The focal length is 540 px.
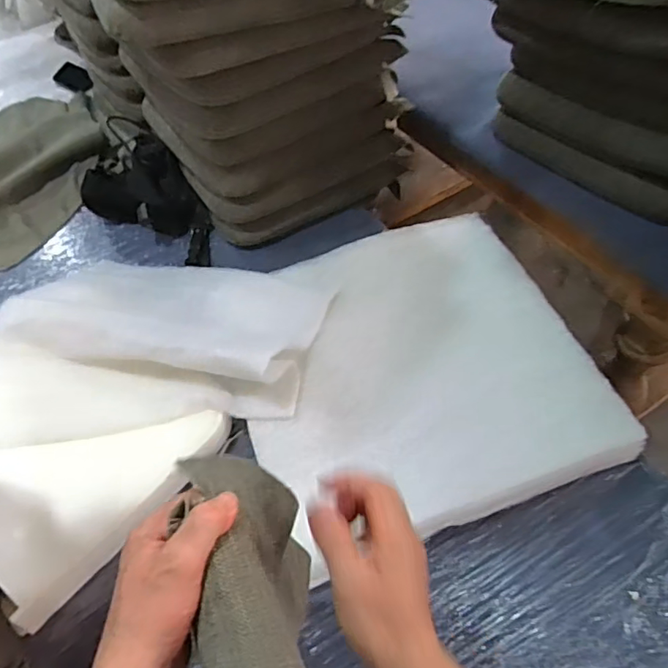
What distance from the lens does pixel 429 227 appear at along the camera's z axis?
104.1cm

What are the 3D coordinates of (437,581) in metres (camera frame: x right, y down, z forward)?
(0.142, 0.338, 0.737)

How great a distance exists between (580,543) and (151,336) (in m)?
0.691

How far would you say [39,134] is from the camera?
1354 mm

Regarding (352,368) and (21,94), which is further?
(21,94)

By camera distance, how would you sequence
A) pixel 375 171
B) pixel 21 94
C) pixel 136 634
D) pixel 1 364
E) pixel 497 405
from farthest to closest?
1. pixel 21 94
2. pixel 375 171
3. pixel 1 364
4. pixel 497 405
5. pixel 136 634

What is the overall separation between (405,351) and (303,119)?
51.2 cm

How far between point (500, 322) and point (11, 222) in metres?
1.099

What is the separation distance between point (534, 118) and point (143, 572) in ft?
3.416

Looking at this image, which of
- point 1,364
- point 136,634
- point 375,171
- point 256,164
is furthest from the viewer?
point 375,171

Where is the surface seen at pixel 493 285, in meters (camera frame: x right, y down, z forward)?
(0.272, -0.082, 0.926)

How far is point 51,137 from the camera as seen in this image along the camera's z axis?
133.5 centimetres

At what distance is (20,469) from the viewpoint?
848 mm

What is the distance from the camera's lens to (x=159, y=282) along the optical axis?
3.350 ft

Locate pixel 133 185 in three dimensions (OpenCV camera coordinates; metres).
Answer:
(-0.444, -0.329, 1.194)

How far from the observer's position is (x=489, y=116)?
114.5cm

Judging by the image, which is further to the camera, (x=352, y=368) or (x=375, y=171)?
(x=375, y=171)

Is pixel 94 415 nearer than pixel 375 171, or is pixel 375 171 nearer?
pixel 94 415

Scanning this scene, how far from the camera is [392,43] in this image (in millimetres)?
1089

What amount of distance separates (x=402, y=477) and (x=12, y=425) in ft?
2.122

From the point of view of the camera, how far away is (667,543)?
735 mm

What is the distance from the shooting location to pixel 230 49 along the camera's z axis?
0.890 m

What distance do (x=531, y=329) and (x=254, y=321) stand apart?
0.457 metres
